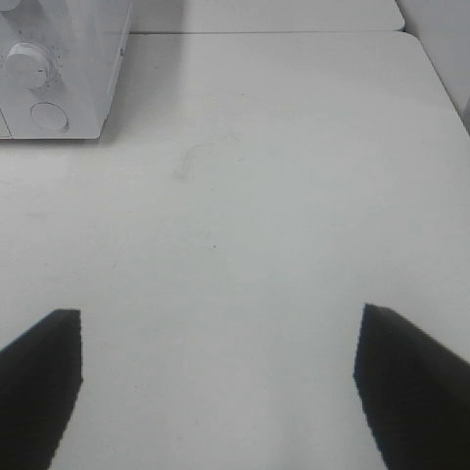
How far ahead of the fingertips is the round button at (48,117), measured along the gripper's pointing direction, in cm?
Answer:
around 39.9 cm
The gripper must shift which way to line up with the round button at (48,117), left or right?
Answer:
left
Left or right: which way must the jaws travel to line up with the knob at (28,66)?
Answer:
left
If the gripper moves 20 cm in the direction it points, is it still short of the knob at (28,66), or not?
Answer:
yes
